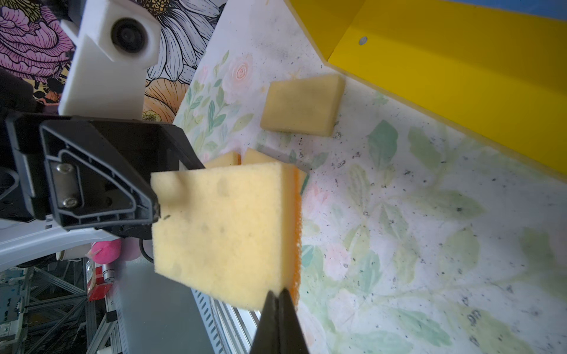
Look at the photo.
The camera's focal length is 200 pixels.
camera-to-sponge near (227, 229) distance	9.9 centimetres.
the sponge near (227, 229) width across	6.6 centimetres.
